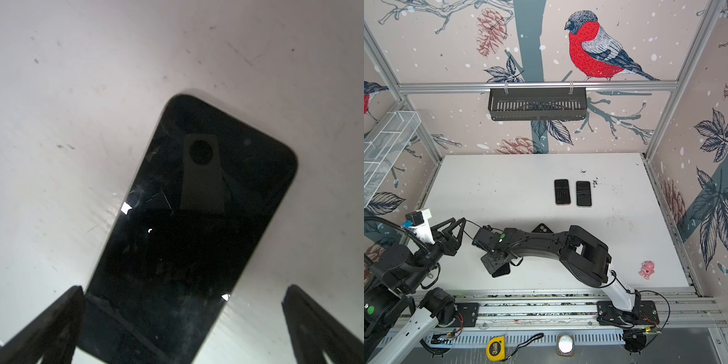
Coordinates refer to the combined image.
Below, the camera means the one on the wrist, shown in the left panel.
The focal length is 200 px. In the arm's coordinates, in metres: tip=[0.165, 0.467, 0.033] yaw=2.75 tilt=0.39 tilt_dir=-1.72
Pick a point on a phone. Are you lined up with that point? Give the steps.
Phone: at (194, 220)
Going straight down, the gripper lands at: (185, 274)
Error right in the picture ~ 0.005 m
Error up in the picture ~ 0.028 m
Picture right, in the arm's axes = (cos(yaw), sin(yaw)) = (cos(2.75), sin(2.75)) = (-0.924, 0.382)
Picture up, in the arm's axes = (-sin(yaw), cos(yaw)) = (-0.382, -0.924)
Move = error right * picture right + error up * picture up = 0.005 * (-0.924, 0.382) + 0.028 * (-0.382, -0.924) = (-0.015, -0.024) m
Goal = tip + move = (0.165, 0.467) + (-0.015, -0.024) = (0.150, 0.443) m
Length of the move = sqrt((-0.015)**2 + (-0.024)**2) = 0.028 m
Lined up (within 0.02 m)? 0.028 >= 0.02, so no
